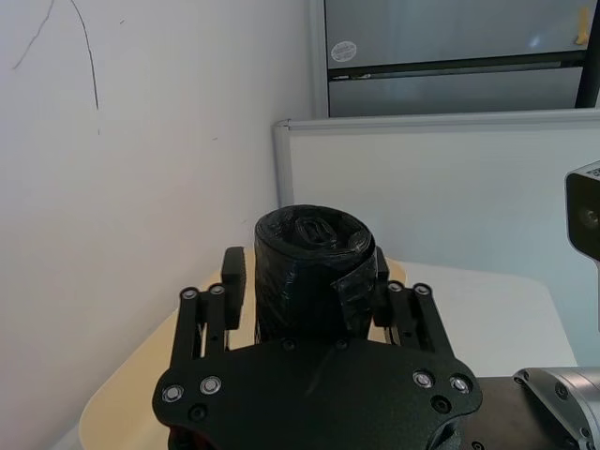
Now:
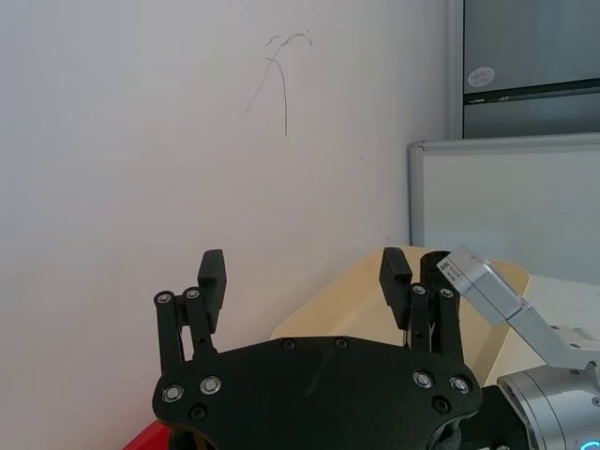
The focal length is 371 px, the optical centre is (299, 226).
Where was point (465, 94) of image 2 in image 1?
[329, 69]
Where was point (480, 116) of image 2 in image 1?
[345, 94]
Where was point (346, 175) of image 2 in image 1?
[196, 161]
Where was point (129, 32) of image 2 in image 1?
out of view
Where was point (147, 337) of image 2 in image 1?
out of view
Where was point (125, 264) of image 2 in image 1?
out of view
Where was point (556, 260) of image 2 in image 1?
[422, 241]
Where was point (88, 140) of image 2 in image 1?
out of view
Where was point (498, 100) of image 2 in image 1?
[361, 78]
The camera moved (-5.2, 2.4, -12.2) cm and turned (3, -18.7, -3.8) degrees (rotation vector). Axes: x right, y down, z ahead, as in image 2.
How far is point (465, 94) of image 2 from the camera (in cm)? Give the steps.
In image 1: (329, 69)
Lens distortion: small
With the camera's turn undone = (329, 69) rotated by (-3, 18.7, 3.8) degrees = (468, 85)
Disparity in y = 85 - 94 = -9 px, too small to triangulate
Depth ~ 109.7 cm
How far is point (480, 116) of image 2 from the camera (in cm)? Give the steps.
In image 1: (345, 94)
Lens distortion: small
With the camera's turn undone = (345, 94) rotated by (-3, 18.7, 3.8) degrees = (485, 111)
Disparity in x = 485 - 480 = 5 px, too small to triangulate
Depth ~ 108.8 cm
